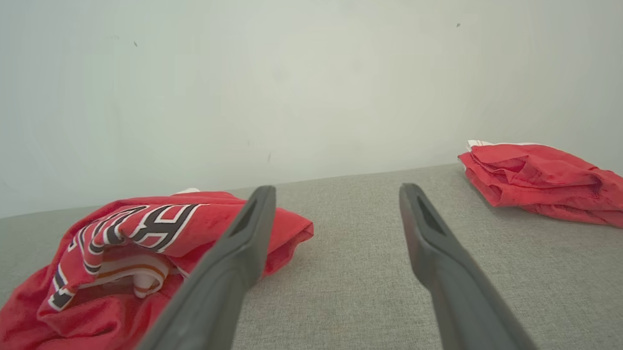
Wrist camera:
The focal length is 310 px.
Given the spot at (194, 228) and the spot at (301, 199), the farther one from the lens is the spot at (301, 199).
Given the spot at (71, 114) and the spot at (345, 297), the farther one from the lens is the spot at (71, 114).
Given the spot at (380, 226) and the spot at (160, 290), the farther one from the lens is the spot at (380, 226).
Given the garment located at (125, 270) and the spot at (374, 110), the farther one from the lens is the spot at (374, 110).
The garment located at (125, 270) and the spot at (380, 226) sit about 23.1 cm from each other.
The spot at (345, 297) and the spot at (194, 228) sit about 13.1 cm from each other.
Measured point to point, the spot at (301, 199) and the spot at (71, 114) are 53.0 cm apart.
Measured point to point, the spot at (160, 290) and the spot at (374, 110) are 47.8 cm apart.
